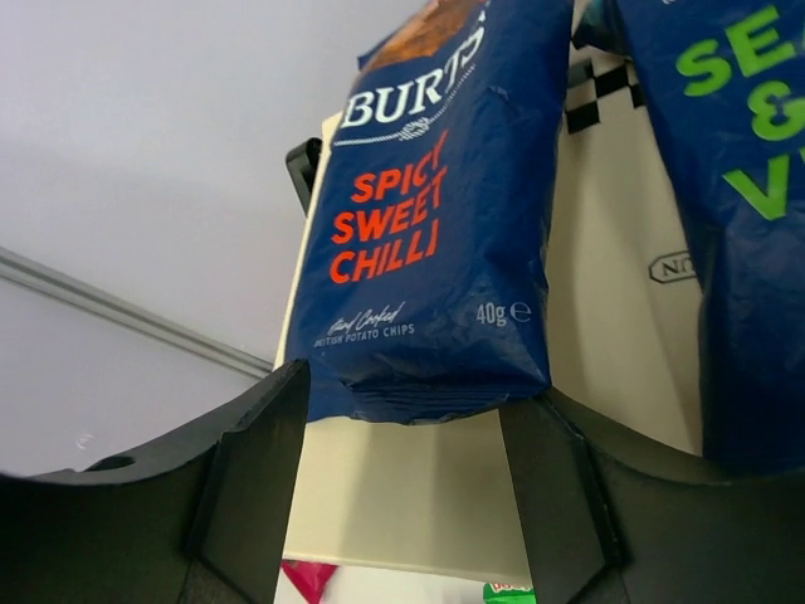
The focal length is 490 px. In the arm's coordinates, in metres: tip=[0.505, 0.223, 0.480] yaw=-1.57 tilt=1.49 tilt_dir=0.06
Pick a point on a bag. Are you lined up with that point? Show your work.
Bag: at (418, 321)
Spot straight below the gripper: (401, 371)
Gap right in the picture ~ 0.024 m
Gap up in the picture ~ -0.004 m
Picture right, in the arm's axes = (cos(yaw), sin(yaw)) = (cos(-1.57), sin(-1.57)) = (0.001, -1.000)
Picture up, in the arm's axes = (-sin(yaw), cos(yaw)) = (1.000, 0.001)
Move = gap right * picture right + gap up * picture up = 0.024 * (0.001, -1.000) + (-0.004) * (1.000, 0.001) = (-0.004, -0.024) m
New position = tip + move = (0.505, 0.223) + (-0.004, -0.024) = (0.501, 0.199) m
Length of the move = sqrt((-0.004)**2 + (-0.024)**2) = 0.024 m
Lined up (within 0.02 m)? 0.024 >= 0.02, so no
